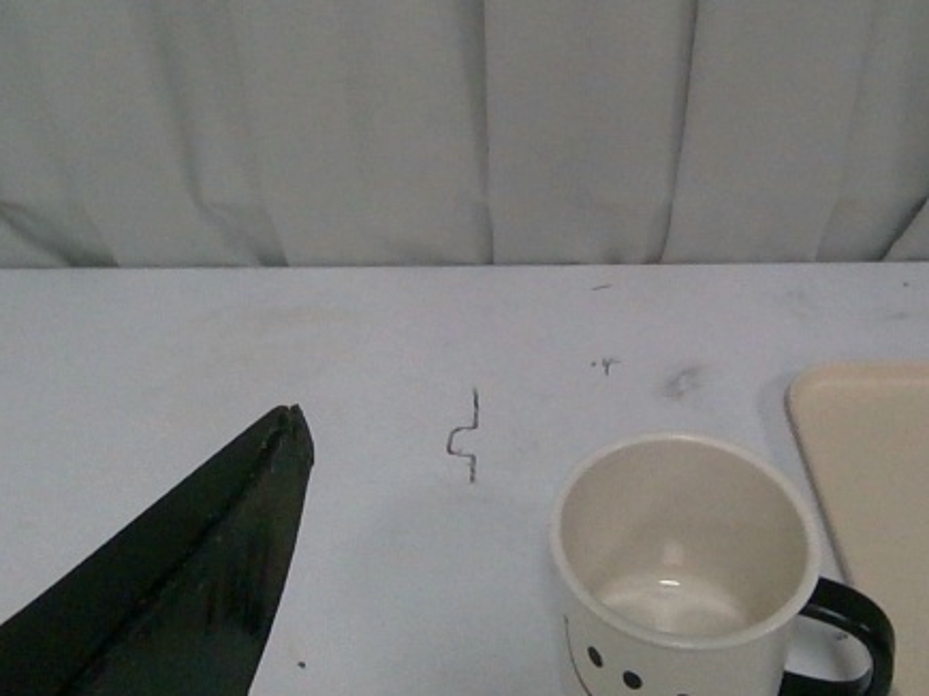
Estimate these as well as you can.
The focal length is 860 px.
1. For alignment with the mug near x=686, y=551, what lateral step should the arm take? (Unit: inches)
Right 2 inches
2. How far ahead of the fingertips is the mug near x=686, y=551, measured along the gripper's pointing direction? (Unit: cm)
Around 18 centimetres
